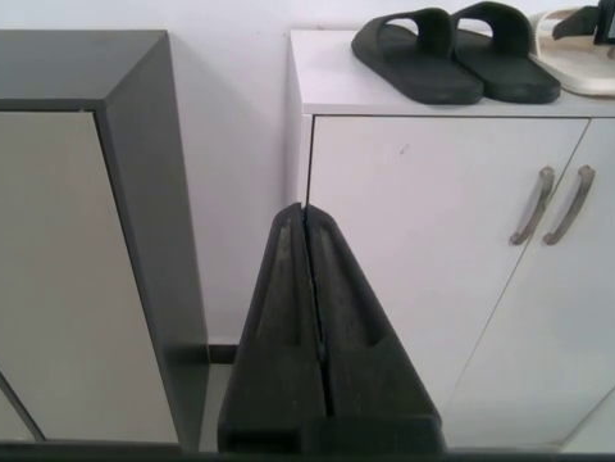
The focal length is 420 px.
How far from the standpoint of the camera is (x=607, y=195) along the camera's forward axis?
0.440 meters

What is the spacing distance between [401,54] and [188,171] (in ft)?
1.249

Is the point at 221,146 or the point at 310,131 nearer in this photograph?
the point at 310,131

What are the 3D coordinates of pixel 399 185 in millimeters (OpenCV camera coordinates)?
(84, -43, 407)

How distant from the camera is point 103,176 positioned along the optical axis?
36.7cm

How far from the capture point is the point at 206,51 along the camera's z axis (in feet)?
1.847

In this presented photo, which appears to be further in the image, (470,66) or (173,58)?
(173,58)

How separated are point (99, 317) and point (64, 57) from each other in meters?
0.293

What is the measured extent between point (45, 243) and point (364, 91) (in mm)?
348

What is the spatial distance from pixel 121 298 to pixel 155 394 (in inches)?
7.88

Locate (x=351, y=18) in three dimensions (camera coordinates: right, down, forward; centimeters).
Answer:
(5.6, -28.1, 56.6)

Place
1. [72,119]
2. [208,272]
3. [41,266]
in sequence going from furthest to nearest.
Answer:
[208,272] > [41,266] > [72,119]

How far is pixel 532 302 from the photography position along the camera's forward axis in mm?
516

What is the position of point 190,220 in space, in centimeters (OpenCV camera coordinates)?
(-20.2, -1.8, 70.1)

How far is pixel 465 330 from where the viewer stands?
21.07 inches

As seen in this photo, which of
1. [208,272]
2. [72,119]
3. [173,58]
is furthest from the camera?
[208,272]

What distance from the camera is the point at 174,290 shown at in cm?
58.9

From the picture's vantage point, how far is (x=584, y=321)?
0.542 metres

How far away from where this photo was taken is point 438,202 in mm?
424

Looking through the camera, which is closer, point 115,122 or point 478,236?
point 115,122

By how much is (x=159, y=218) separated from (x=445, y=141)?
1.093 feet

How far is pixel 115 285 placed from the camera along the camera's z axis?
0.449m

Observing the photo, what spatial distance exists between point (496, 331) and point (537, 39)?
1.084 feet
